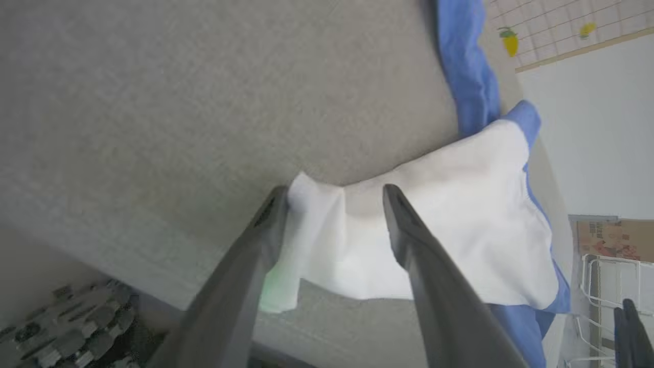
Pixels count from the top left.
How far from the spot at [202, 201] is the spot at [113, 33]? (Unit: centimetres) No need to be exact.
8 cm
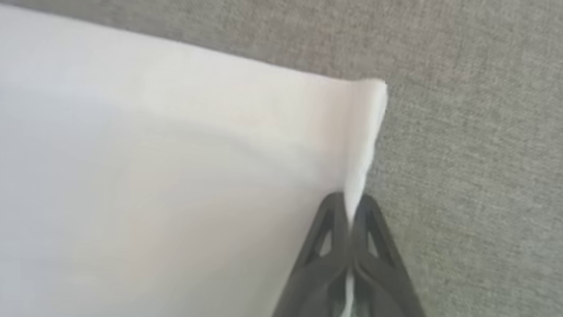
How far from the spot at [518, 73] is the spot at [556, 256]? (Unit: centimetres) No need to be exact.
5 cm
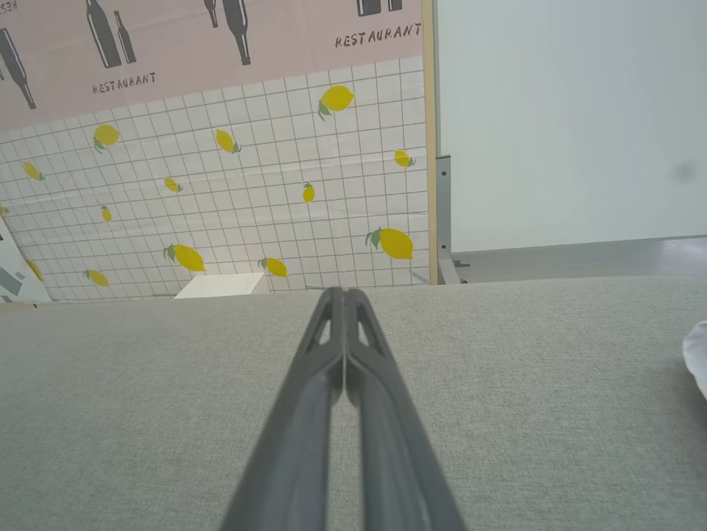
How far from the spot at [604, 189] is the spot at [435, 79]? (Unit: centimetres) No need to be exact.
54 cm
